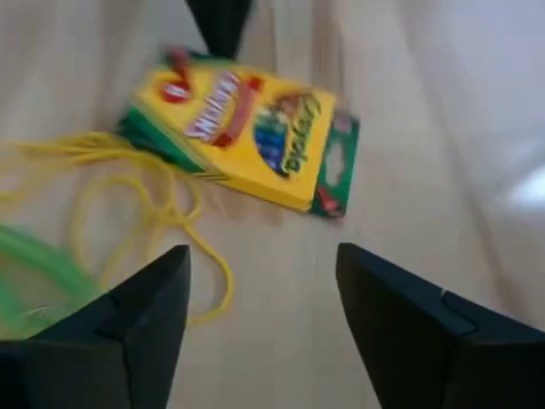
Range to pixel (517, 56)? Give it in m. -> About 0.289 metres
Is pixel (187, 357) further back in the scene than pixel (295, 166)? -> Nope
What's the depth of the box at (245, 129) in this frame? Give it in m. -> About 0.185 metres
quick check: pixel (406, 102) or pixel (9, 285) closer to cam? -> Pixel (9, 285)
